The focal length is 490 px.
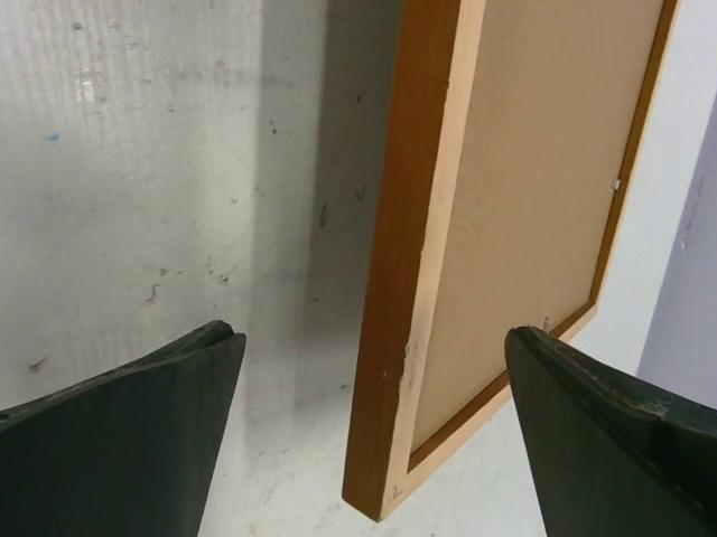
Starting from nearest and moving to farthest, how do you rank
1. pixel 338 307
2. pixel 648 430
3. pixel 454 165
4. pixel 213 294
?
pixel 648 430
pixel 454 165
pixel 213 294
pixel 338 307

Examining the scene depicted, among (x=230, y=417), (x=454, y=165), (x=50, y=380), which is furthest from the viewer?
(x=230, y=417)

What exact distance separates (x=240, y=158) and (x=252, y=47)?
0.136 feet

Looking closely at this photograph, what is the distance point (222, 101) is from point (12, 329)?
0.345 ft

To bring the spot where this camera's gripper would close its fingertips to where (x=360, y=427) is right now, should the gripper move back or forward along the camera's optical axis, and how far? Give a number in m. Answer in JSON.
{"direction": "forward", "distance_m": 0.027}

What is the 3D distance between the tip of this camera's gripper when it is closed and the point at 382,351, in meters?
0.018

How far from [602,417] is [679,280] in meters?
0.666

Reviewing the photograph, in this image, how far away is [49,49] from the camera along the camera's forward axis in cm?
14.6

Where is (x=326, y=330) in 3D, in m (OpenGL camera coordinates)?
(-0.016, -0.032, -0.252)

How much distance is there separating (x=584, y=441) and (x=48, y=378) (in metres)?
0.173

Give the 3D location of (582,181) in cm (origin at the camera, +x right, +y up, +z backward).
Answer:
(15.3, 5.9, -32.4)

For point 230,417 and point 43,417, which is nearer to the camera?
point 43,417

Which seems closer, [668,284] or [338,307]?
[338,307]

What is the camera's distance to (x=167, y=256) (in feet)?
0.616

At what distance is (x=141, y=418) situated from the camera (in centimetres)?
9.0

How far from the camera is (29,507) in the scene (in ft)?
0.212

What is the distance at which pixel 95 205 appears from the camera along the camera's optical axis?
0.167 m

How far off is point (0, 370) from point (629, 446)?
0.602 ft

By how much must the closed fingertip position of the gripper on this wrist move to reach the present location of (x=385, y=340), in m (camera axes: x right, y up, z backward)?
(0.005, -0.006, -0.012)

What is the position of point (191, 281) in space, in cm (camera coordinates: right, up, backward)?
(-6.6, -0.5, -19.7)

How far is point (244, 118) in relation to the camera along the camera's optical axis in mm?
191

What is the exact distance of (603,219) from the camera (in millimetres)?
400

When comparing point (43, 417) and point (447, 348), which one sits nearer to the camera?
point (43, 417)

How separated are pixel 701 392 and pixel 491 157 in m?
0.612

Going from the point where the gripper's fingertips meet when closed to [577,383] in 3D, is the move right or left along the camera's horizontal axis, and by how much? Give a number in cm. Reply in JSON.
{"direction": "right", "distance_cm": 3.9}

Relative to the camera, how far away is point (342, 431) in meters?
0.285

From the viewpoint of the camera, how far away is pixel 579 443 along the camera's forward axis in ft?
0.300
